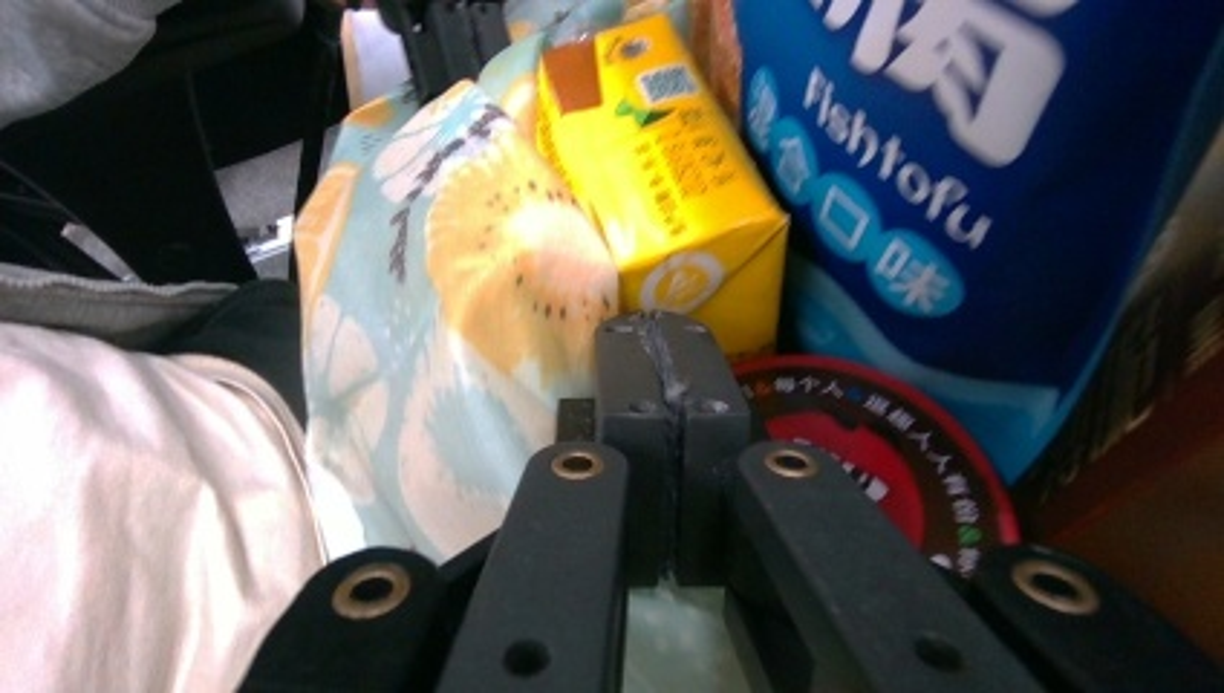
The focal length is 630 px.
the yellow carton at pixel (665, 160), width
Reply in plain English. 28 mm wide.
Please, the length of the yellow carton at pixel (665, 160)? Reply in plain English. Roughly 73 mm.
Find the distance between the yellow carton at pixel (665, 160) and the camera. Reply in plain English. It's roughly 107 mm from the lens.
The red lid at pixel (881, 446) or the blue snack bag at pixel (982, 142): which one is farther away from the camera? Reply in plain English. The red lid, I'd say.
